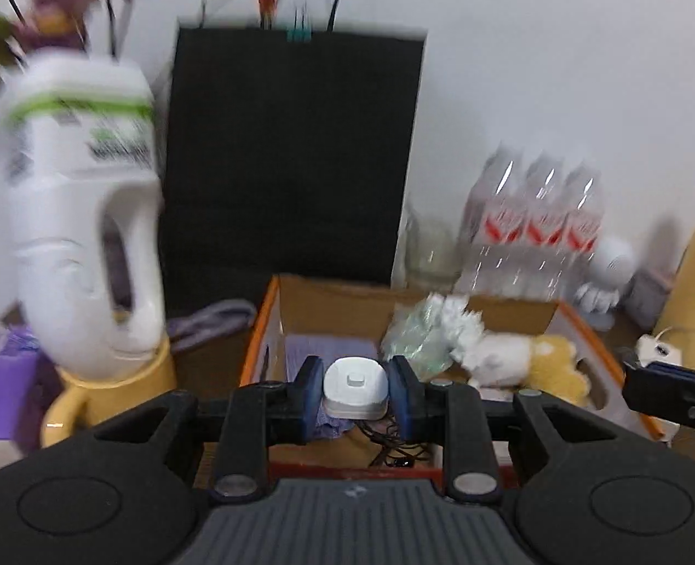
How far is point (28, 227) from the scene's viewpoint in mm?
191

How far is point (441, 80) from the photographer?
1.464 feet

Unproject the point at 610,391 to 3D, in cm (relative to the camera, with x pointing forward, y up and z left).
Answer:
(32.2, -10.7, -24.9)

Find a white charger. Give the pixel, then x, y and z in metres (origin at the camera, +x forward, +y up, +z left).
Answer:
[355, 384], at (0.121, -0.031, -0.002)

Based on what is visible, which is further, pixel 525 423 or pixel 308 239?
pixel 308 239

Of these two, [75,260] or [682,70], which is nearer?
[75,260]

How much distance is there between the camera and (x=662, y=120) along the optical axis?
44.9 centimetres

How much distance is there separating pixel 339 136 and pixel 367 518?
36.7cm

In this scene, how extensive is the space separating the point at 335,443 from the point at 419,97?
0.395 m

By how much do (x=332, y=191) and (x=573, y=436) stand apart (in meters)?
0.350

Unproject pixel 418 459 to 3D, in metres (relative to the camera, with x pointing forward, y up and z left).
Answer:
(0.300, -0.140, -0.055)

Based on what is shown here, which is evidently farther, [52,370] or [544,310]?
[544,310]

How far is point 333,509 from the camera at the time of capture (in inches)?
2.18

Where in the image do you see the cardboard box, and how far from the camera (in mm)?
(264, 331), 336 mm

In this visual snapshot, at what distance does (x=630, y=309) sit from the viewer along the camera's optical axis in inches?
22.59

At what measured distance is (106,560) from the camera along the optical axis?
4.0 cm

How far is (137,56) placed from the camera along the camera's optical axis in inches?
16.42

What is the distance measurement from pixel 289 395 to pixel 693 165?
73.2 centimetres

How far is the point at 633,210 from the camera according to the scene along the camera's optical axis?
0.522 meters
